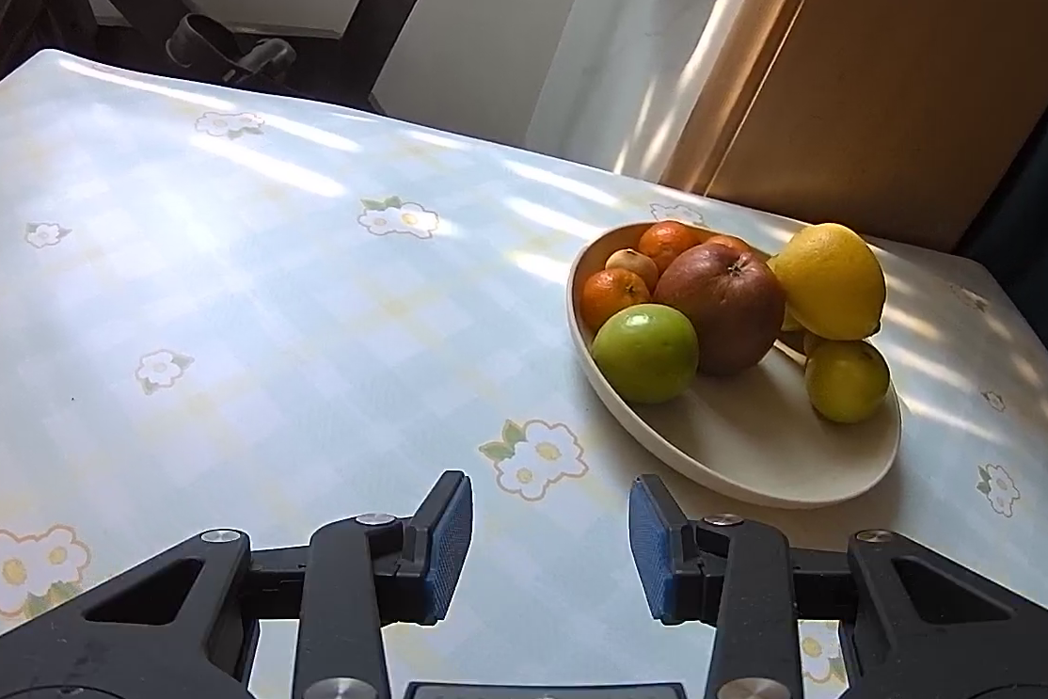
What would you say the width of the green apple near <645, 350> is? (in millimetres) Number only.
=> 46
